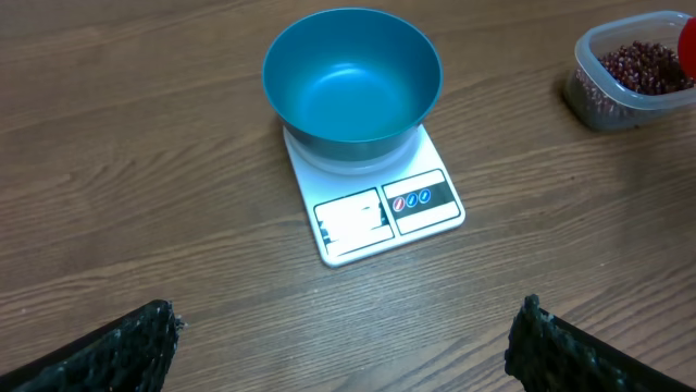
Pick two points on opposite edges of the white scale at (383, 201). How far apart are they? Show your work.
True size ≈ 15.1 cm
Opposite edges: (303, 200), (439, 156)
Size in pixels = √((439 - 303)² + (200 - 156)²) = 143 px
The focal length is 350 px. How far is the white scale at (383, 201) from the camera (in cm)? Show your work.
Depth = focal length · true size / size in pixels = 350 · 15.1 / 143 = 37.0 cm
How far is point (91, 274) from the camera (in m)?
0.34
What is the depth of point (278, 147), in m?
0.41
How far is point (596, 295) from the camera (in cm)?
33.9
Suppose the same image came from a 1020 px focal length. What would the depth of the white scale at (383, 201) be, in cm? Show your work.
Depth = focal length · true size / size in pixels = 1020 · 15.1 / 143 = 107.7 cm
